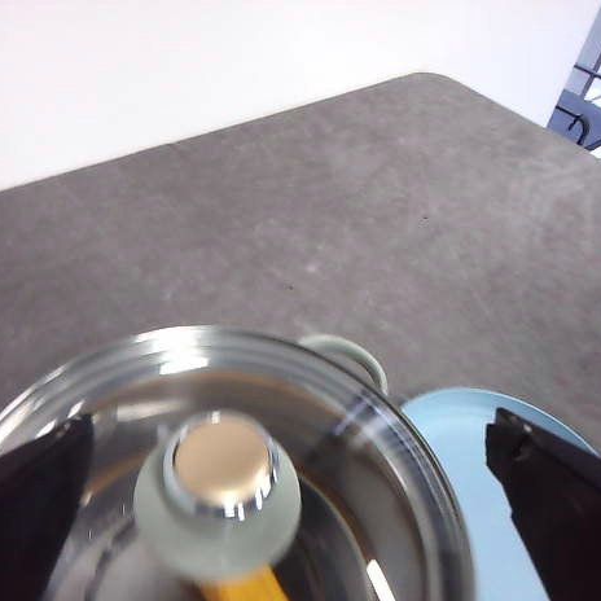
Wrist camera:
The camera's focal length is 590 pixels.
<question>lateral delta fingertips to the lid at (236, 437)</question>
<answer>0.024m to the left</answer>
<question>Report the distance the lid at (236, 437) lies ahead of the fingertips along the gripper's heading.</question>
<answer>0.103m</answer>
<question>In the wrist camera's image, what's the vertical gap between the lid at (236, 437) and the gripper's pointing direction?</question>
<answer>0.067m down</answer>
